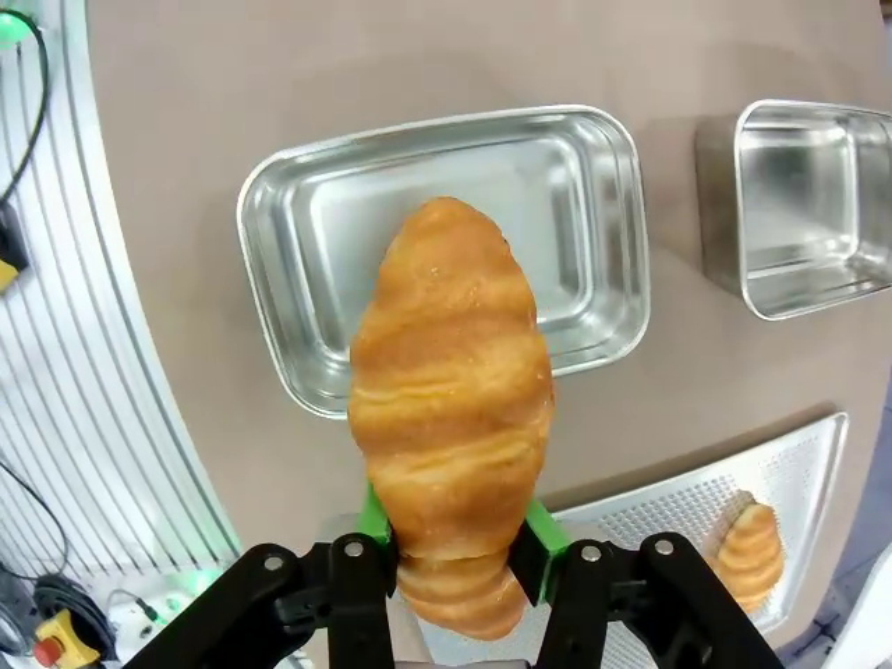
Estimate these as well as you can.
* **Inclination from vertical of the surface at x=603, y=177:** 11 degrees
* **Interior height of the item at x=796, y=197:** 5 cm
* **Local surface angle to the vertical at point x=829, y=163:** 88 degrees
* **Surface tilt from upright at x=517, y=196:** 88 degrees
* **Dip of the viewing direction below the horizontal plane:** 71 degrees
